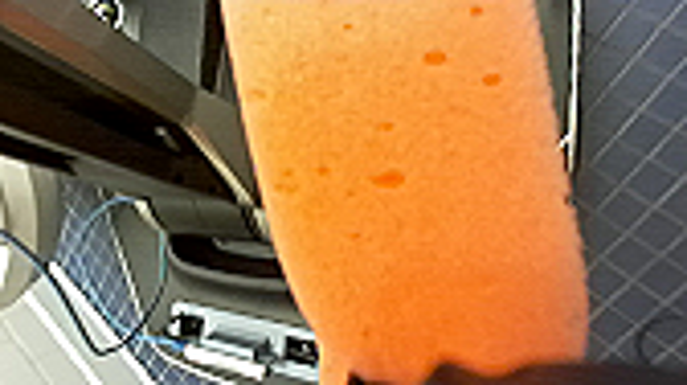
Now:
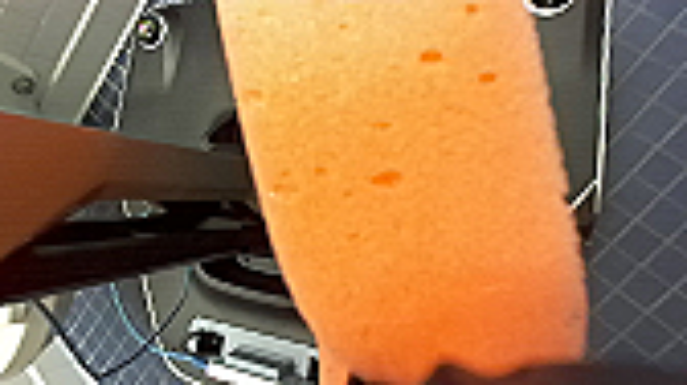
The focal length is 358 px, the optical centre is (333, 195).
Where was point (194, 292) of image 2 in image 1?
[172, 278]
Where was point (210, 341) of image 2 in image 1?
[190, 325]
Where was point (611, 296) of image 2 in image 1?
[595, 264]
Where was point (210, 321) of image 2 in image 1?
[190, 305]
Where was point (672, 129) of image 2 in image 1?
[661, 88]
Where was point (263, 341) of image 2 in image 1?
[238, 322]
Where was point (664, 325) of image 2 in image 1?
[651, 292]
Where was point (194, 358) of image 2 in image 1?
[175, 341]
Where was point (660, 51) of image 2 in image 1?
out of view
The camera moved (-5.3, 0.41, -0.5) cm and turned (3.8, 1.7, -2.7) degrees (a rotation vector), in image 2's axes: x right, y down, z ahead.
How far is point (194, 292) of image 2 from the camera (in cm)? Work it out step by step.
Same point in image 1: (172, 278)
Lens distortion: small
Without the rotation = (172, 278) rotated by (-3.8, -1.7, 2.7) degrees = (152, 297)
Parallax in x = 152 - 194 = -42 px
Pixels from centre = 152 - 333 = -181 px
Depth = (focal length · move right - pixels from centre · move ahead) / parallax = (358 · (-5.3) - (-181) · (-0.5)) / (-42) = (-1897.4 - 90.5) / (-42) = -1987.9 / (-42) = 47.3 cm
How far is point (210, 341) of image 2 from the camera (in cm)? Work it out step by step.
Same point in image 1: (190, 325)
Lens distortion: small
Without the rotation = (190, 325) rotated by (-3.8, -1.7, 2.7) degrees = (167, 347)
Parallax in x = 167 - 210 = -43 px
Pixels from centre = 167 - 333 = -166 px
Depth = (focal length · move right - pixels from centre · move ahead) / parallax = (358 · (-5.3) - (-166) · (-0.5)) / (-43) = (-1897.4 - 83) / (-43) = -1980.4 / (-43) = 46.1 cm
